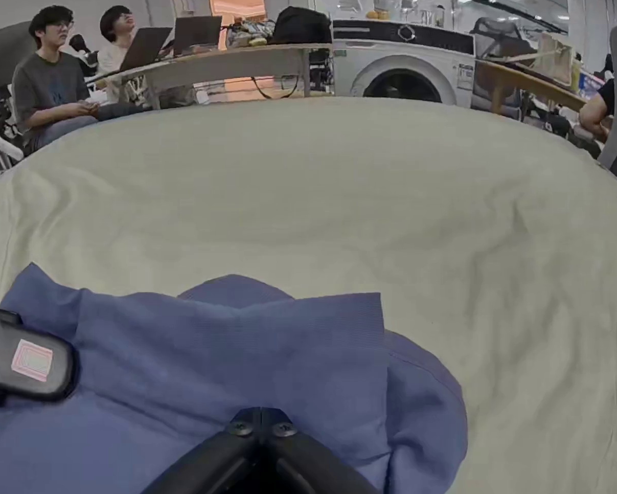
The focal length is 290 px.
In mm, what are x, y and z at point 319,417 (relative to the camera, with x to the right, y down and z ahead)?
(6, 64, 97)

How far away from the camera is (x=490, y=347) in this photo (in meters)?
0.148

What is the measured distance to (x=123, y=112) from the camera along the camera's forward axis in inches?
50.03

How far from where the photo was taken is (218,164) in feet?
1.187

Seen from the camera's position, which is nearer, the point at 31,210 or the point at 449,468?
the point at 449,468

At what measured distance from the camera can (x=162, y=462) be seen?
8.5 centimetres

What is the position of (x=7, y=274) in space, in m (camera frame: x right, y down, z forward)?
(-0.321, 0.017, 0.195)

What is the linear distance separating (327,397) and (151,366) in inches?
3.04

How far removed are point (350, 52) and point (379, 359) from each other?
124.1 centimetres

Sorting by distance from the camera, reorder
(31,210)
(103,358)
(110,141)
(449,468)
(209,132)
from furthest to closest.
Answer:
(110,141) → (209,132) → (31,210) → (103,358) → (449,468)

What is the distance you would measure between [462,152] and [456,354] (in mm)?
372

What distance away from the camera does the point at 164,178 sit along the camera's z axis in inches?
13.38

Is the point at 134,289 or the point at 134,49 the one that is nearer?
the point at 134,289

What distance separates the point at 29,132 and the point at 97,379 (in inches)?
68.14

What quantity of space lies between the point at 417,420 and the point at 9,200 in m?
0.717

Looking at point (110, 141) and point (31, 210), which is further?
point (110, 141)

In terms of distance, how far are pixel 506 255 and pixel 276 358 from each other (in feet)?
0.704

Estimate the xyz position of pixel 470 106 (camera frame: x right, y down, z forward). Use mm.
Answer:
(703, -608, 1052)

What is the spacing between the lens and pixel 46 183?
1.313 ft

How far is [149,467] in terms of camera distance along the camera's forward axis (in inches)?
3.22

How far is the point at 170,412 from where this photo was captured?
0.100 metres

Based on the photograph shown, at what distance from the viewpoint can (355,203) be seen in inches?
10.64

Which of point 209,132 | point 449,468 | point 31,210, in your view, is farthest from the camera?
point 209,132
